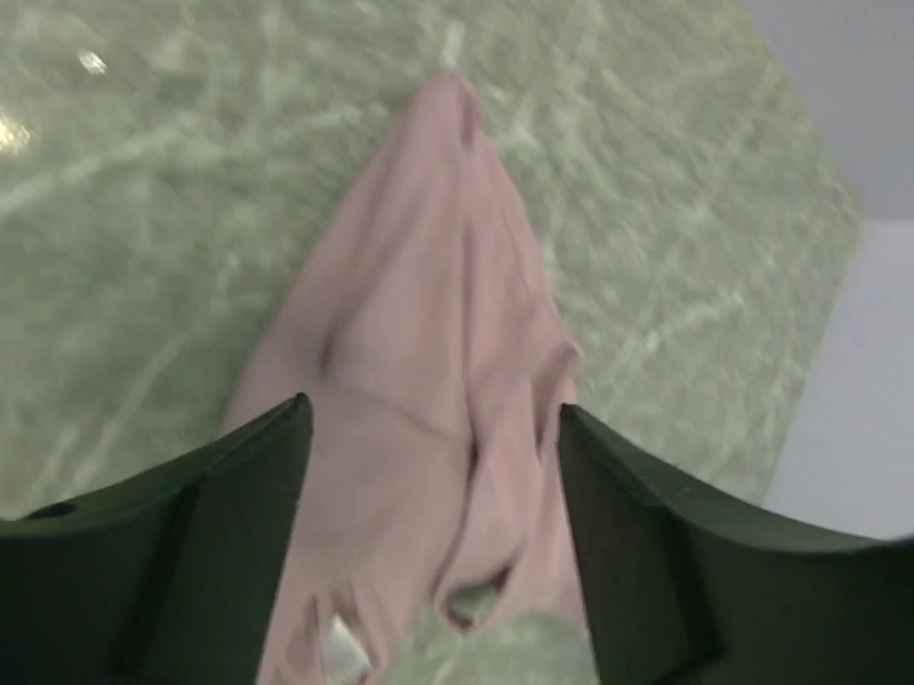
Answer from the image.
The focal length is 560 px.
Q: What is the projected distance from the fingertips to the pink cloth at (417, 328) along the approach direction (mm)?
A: About 123mm.
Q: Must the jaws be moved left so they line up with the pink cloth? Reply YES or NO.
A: YES
